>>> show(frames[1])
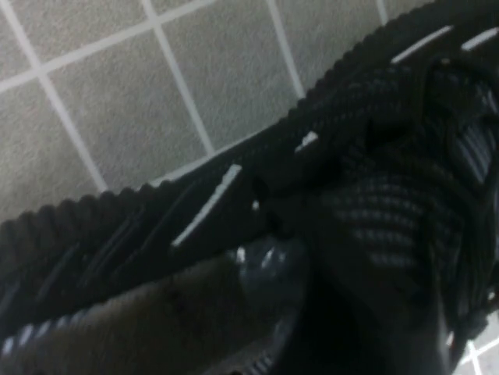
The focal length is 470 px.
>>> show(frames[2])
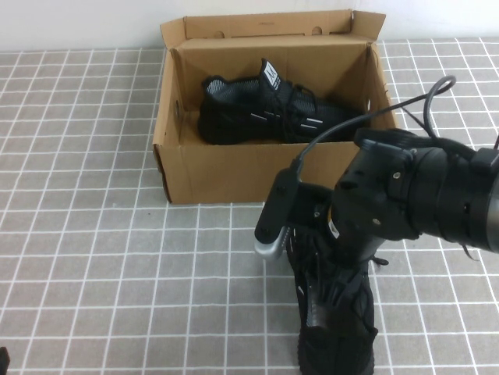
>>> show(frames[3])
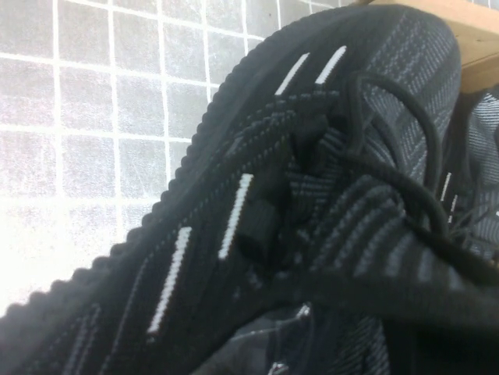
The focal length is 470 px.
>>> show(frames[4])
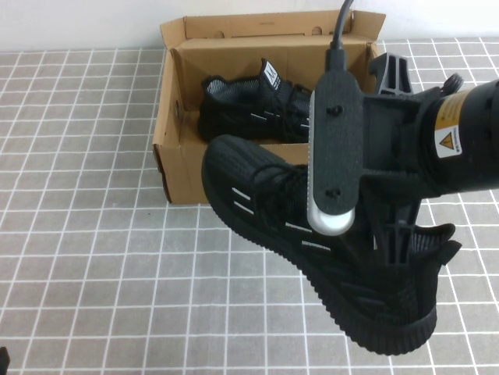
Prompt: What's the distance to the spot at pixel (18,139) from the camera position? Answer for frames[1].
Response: 5.9 inches

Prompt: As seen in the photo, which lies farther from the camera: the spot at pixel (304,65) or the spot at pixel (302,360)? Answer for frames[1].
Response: the spot at pixel (304,65)

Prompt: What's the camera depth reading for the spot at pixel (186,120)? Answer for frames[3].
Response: 14.6 inches

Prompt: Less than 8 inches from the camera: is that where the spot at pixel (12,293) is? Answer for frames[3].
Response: no

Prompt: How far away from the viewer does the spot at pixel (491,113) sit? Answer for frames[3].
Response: 16.5 inches

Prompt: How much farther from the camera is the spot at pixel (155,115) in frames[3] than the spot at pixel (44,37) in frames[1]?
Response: 8.4 inches

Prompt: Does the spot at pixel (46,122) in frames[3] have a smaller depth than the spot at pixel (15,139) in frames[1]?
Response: no

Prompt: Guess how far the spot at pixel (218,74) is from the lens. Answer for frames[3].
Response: 15.5 inches

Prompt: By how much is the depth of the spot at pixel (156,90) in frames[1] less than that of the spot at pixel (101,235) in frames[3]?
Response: 6.7 inches

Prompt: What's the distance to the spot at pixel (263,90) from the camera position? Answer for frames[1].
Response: 6.6 inches

